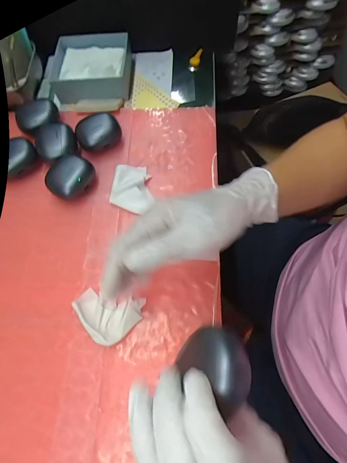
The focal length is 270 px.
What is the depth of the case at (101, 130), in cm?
36.5
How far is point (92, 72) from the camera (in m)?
0.41
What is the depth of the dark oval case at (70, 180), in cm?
33.9
